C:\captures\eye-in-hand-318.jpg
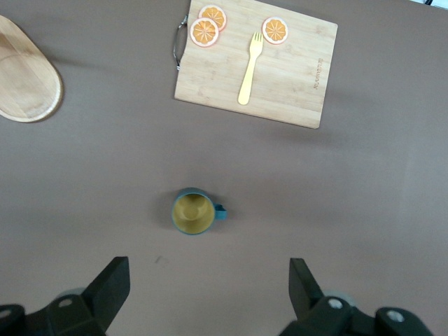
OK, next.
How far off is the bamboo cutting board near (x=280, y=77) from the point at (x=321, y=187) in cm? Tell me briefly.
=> Around 27.3 centimeters.
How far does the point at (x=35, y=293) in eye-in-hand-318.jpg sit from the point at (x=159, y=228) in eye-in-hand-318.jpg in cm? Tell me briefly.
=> Approximately 28.5 centimeters.
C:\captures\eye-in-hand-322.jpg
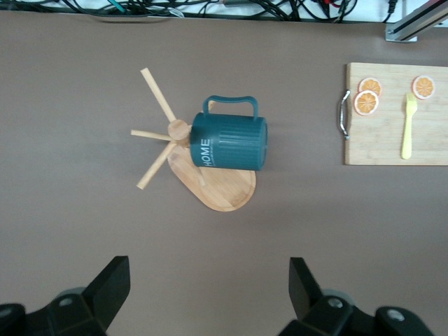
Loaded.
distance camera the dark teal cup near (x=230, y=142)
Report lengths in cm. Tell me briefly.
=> Somewhere near 35.9 centimeters.
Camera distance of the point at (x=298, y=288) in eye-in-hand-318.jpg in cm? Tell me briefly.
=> Around 12.9 centimeters.
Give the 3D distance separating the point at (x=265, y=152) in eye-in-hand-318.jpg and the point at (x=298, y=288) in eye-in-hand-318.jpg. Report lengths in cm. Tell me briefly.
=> Close to 50.3 centimeters.
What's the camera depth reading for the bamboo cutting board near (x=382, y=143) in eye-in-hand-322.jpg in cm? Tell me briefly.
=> Its depth is about 64.0 centimeters.
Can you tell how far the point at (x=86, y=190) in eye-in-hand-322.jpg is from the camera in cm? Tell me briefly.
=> Roughly 58.3 centimeters.
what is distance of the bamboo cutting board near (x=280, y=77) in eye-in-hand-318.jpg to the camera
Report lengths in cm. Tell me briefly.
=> The camera is 59.6 centimeters from the bamboo cutting board near (x=280, y=77) in eye-in-hand-318.jpg.
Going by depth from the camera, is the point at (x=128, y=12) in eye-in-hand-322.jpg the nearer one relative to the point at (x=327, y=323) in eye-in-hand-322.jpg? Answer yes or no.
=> no
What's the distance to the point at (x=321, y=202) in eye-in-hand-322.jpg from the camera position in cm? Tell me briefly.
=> The point at (x=321, y=202) in eye-in-hand-322.jpg sits about 64.5 centimeters away.
